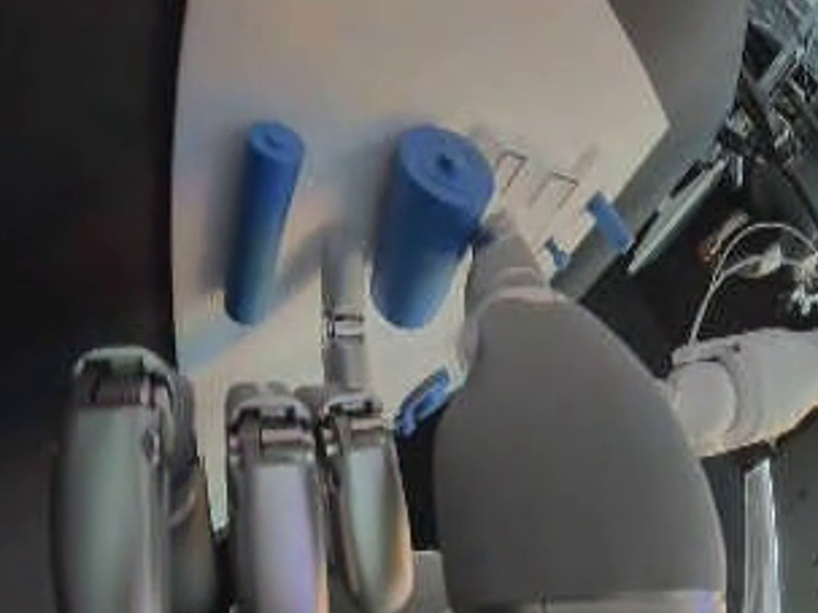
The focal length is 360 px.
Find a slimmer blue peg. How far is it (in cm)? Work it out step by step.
Pixel: (263, 217)
Edge pixels: (250, 326), (277, 125)
Size in pixels = sqrt((277 - 250)^2 + (326 - 125)^2) = 203 px
Real size: about 4.8 cm
Depth = focal length * real size / size in pixels = 360 * 4.8 / 203 = 8.5 cm
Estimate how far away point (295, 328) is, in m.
0.153
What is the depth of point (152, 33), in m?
0.051
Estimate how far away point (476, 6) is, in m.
0.088
